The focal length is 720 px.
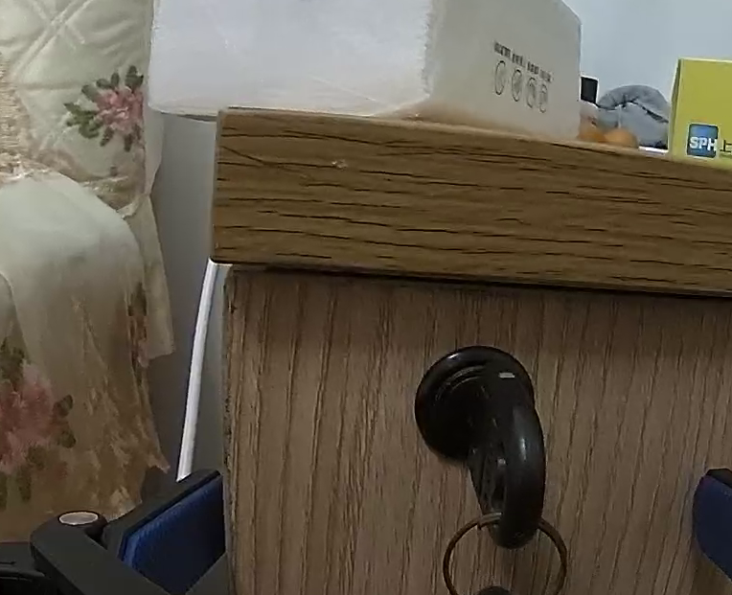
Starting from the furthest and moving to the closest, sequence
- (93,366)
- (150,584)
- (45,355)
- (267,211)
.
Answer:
(93,366) → (45,355) → (267,211) → (150,584)

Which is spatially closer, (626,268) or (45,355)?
(626,268)

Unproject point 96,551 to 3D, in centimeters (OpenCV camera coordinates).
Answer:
(-3.8, 3.4, 8.9)

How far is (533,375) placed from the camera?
0.430ft

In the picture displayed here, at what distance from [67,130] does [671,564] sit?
1.315ft

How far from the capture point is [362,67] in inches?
5.96

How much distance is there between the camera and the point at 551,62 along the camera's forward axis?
220 mm

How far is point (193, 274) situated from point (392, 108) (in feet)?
1.321

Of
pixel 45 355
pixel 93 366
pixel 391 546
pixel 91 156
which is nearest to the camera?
pixel 391 546

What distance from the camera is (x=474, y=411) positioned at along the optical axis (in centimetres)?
12.2

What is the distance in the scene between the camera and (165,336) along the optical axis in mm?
457

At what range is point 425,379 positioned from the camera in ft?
0.419

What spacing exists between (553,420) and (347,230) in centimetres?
5.6

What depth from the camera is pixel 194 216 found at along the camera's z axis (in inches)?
20.80

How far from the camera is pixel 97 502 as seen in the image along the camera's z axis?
262 mm

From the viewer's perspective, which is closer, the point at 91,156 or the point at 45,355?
the point at 45,355

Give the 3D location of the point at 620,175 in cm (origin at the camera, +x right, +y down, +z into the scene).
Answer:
(4.3, -2.1, 11.4)

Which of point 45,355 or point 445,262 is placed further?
point 45,355

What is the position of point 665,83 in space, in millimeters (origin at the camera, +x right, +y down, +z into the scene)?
(251, -185, 553)

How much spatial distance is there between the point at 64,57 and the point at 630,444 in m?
0.396

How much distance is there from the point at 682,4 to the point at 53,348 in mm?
557

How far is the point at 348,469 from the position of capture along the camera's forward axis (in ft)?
0.431
